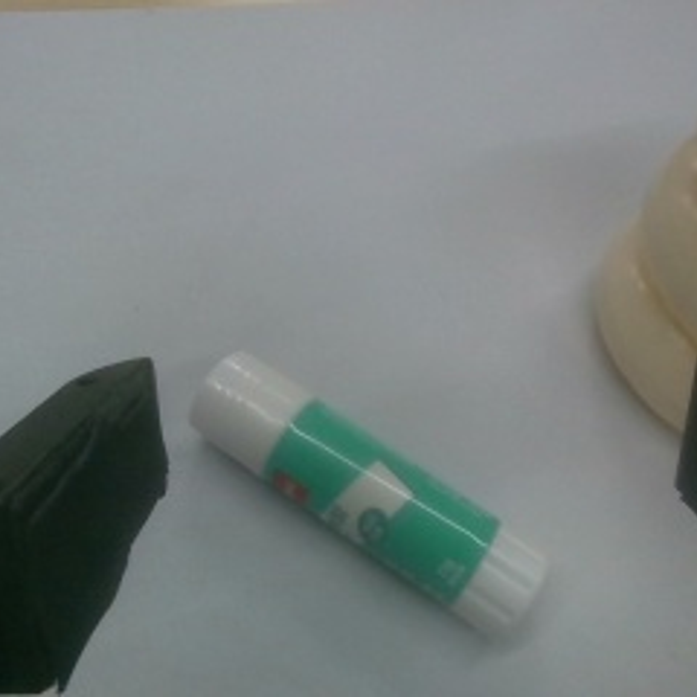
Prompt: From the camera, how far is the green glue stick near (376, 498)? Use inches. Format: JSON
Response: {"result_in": 6.0}

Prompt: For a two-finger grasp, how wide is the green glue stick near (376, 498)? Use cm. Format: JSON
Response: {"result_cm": 2.3}

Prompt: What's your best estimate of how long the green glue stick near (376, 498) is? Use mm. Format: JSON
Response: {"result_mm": 98}

